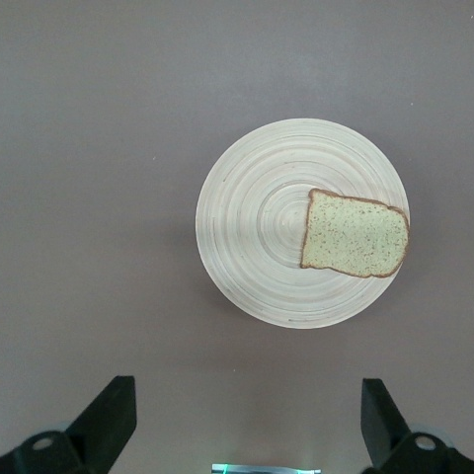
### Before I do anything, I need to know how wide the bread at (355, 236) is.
14.0 cm

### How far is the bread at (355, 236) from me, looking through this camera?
53.2 cm

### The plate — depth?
56.1 cm

